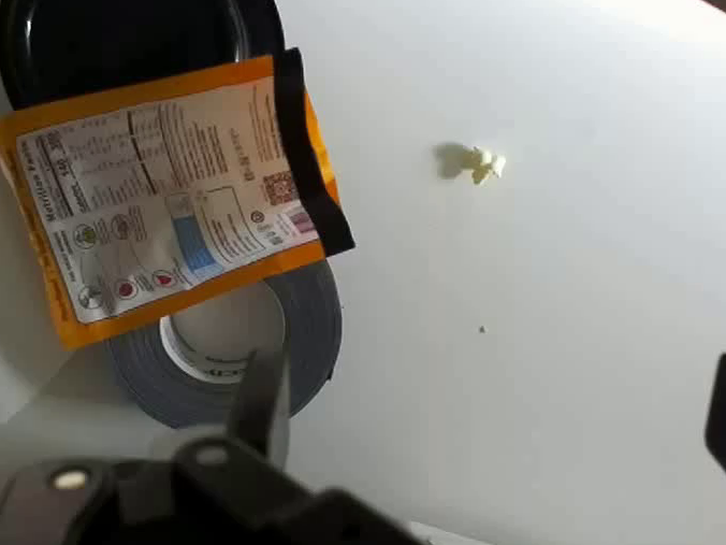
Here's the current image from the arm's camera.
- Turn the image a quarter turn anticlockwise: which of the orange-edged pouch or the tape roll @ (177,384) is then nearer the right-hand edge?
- the tape roll
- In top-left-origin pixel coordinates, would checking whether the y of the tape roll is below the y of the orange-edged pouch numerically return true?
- no
